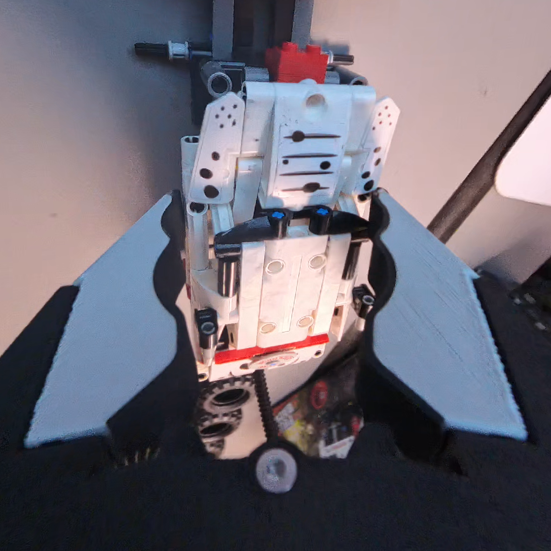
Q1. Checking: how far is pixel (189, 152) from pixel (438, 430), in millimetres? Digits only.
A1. 104

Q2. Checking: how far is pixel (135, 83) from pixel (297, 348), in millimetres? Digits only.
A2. 133

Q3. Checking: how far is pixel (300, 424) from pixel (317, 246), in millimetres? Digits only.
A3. 302

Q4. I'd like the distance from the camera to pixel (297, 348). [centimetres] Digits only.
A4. 16.9

